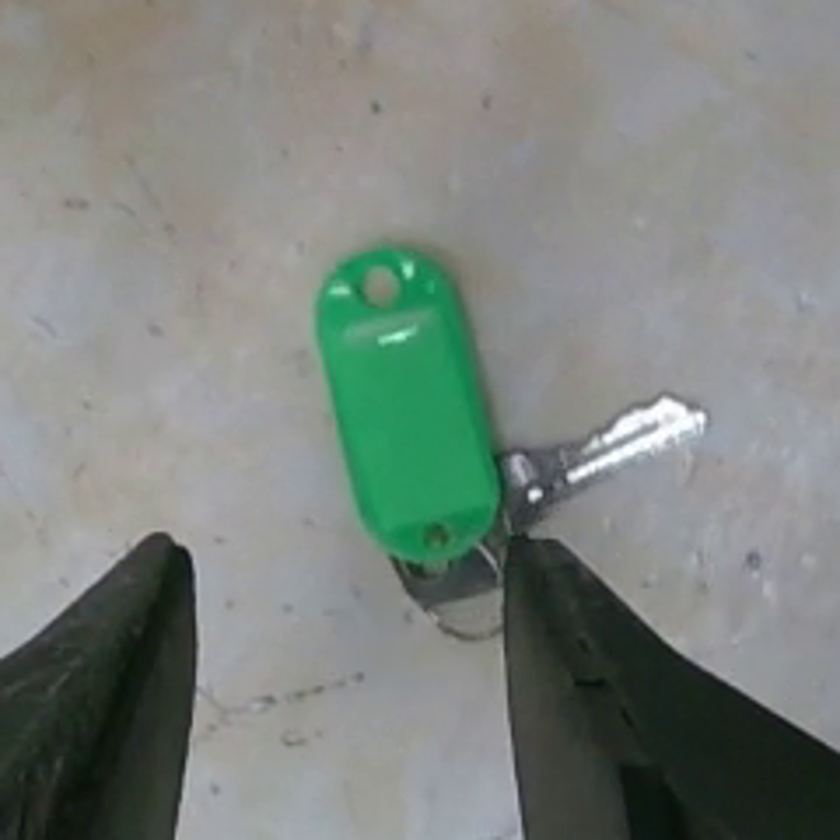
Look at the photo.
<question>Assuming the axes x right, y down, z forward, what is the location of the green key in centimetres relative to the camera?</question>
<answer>(-0.1, -0.9, 20.6)</answer>
